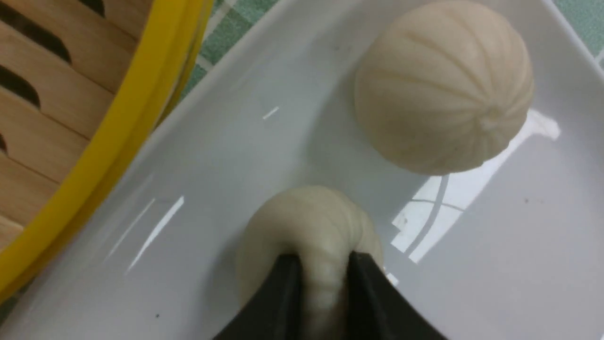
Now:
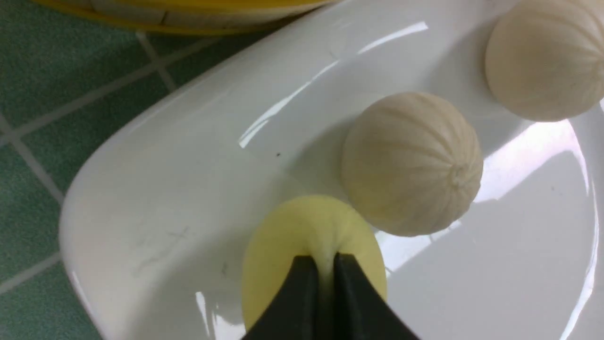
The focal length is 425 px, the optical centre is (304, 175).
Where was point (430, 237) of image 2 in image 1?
hidden
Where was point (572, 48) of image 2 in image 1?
[432, 121]
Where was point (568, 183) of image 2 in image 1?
[547, 191]
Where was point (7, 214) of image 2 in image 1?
out of view
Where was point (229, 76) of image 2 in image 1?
[42, 313]
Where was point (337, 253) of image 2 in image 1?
on the gripper
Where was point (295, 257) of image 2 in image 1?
on the gripper
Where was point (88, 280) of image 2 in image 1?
out of view
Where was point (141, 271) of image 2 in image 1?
out of view
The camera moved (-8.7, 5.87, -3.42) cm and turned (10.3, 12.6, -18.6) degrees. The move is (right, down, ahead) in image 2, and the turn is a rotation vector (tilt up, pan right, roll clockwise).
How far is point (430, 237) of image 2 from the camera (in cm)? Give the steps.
Same point in image 1: hidden, so can't triangulate
Estimated depth ~ 18.9 cm
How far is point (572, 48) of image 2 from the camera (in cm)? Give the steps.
Same point in image 1: (432, 121)
Lens distortion: small
Without the rotation = (432, 121) rotated by (-10.3, -12.6, 18.6) degrees = (334, 224)
Parallax in x = 334 - 572 = -238 px
Pixels from centre = 334 - 304 = 30 px
Depth = (focal length * move right - pixels from centre * move ahead) / parallax = (425 * (-8.7) - 30 * (-3.42)) / (-238) = (-3697.5 - (-102.6)) / (-238) = -3594.9 / (-238) = 15.1 cm
